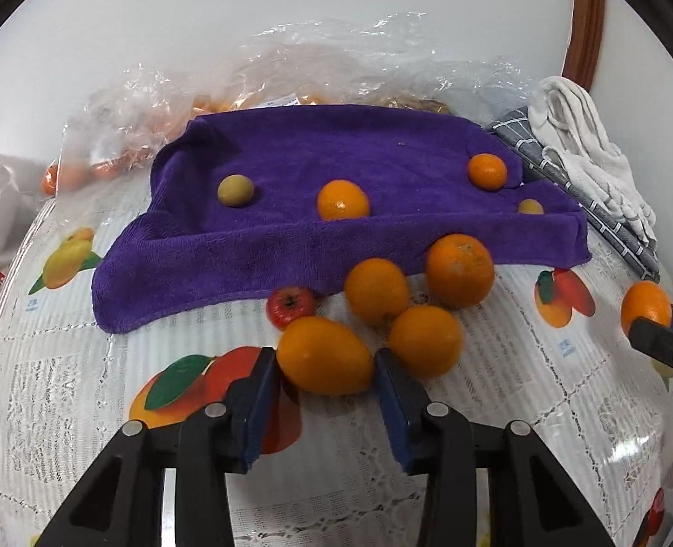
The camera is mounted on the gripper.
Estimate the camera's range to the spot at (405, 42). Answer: The camera is 27.4 centimeters from the spot at (405, 42).
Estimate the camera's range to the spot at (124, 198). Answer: The camera is 20.4 centimeters from the spot at (124, 198).
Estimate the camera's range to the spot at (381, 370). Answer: The camera is 10.3 centimeters from the spot at (381, 370).
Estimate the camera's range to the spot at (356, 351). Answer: The camera is 11.0 centimeters from the spot at (356, 351).
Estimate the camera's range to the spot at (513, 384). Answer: The camera is 12.5 centimeters from the spot at (513, 384).
